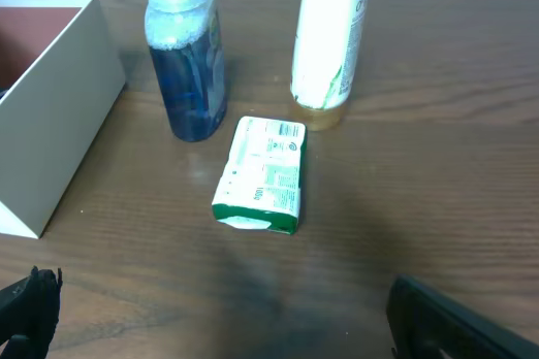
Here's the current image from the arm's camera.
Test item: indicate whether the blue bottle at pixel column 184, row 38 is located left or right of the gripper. left
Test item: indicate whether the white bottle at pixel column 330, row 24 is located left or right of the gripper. right
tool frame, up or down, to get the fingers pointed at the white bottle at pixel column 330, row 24 up
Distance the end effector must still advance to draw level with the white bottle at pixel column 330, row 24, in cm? 16.9
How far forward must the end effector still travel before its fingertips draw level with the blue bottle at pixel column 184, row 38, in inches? 6.5
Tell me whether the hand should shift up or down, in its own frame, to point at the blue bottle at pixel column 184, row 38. up
